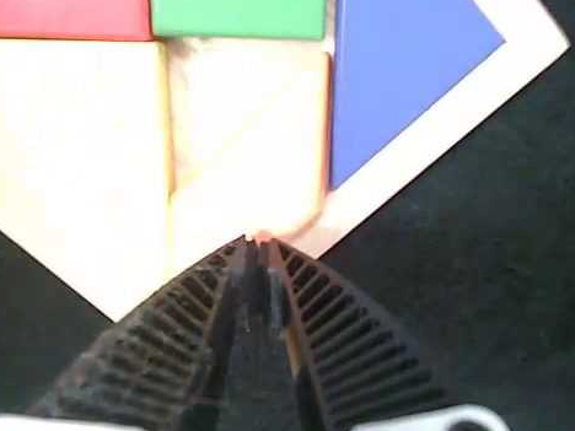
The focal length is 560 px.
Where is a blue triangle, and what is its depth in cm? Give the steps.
Location: (414, 34)
Endpoints: (337, 40), (495, 48)
Size in pixels = √((495 - 337)² + (48 - 40)²) = 158 px
True size ≈ 3.4 cm
Depth = focal length · true size / size in pixels = 560 · 3.4 / 158 = 12.1 cm
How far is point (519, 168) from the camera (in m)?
0.13
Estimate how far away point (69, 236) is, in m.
0.14
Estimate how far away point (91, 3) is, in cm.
11.8
